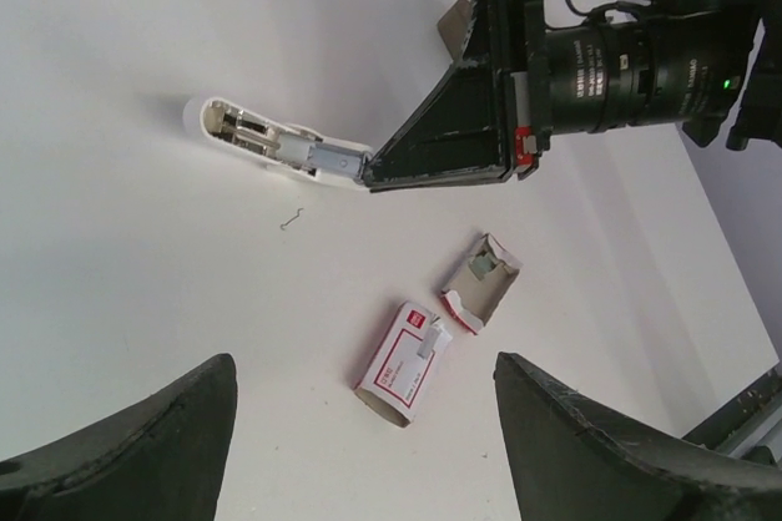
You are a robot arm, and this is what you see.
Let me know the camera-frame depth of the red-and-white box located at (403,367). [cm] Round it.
approximately 31 cm

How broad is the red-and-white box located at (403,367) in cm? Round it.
approximately 4 cm

